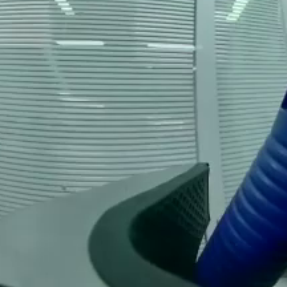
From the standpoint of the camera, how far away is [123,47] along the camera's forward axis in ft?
2.751

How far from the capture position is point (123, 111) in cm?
86.1

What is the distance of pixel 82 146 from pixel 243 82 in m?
0.719

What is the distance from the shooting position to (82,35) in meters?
0.856

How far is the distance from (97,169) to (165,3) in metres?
0.757

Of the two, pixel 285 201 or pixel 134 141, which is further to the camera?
pixel 134 141

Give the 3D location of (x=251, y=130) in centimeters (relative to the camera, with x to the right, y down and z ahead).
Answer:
(45.0, -3.1, 80.4)

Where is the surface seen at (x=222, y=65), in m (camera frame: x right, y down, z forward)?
(0.322, -0.327, 0.789)

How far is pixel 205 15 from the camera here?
2.516 ft

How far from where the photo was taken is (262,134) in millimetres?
803

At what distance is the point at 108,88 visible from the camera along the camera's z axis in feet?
2.824

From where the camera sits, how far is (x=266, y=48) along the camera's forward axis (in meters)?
0.751

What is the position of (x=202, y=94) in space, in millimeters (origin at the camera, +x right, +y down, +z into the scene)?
(231, -192, 805)

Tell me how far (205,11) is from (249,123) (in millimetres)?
564

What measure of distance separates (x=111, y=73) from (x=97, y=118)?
0.606ft

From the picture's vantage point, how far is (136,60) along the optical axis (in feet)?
2.747

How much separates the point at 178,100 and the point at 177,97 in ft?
0.040

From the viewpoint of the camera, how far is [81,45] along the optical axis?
860 mm

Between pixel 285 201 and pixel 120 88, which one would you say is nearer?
pixel 285 201

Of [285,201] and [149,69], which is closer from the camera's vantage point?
[285,201]

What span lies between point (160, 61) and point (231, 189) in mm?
619
